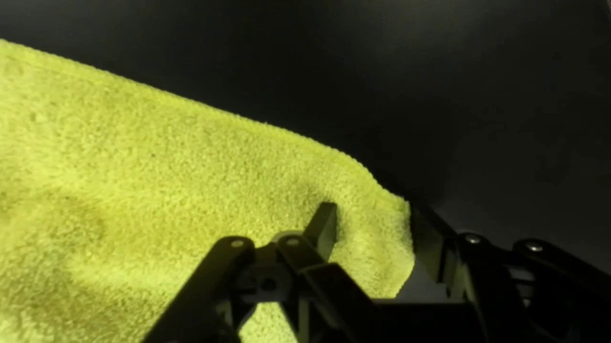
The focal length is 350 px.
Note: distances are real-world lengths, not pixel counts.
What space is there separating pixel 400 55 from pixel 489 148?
0.063m

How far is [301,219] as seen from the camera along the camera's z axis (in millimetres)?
144

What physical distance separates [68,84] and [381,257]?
6.36 inches

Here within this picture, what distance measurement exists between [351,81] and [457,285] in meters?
0.095

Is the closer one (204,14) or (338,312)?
(338,312)

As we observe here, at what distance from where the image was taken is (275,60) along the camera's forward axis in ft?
0.500

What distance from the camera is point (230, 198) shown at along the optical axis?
166 mm

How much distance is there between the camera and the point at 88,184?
16.0cm

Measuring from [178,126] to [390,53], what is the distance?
10.0cm

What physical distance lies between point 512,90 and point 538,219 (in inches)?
2.73

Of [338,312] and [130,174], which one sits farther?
[130,174]

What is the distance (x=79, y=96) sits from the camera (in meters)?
0.150

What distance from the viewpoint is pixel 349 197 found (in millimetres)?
168

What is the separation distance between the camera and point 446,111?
163mm

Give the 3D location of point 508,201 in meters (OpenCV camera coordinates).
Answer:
(0.102, 0.014, 0.177)

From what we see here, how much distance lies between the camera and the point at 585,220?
18.3 cm

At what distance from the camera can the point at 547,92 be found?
6.44 inches

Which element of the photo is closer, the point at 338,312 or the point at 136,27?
the point at 338,312

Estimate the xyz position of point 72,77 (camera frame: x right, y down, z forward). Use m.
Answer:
(-0.099, -0.041, 0.149)

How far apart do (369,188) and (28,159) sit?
0.153 m

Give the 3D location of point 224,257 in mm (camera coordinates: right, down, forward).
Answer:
(-26, 27, 112)
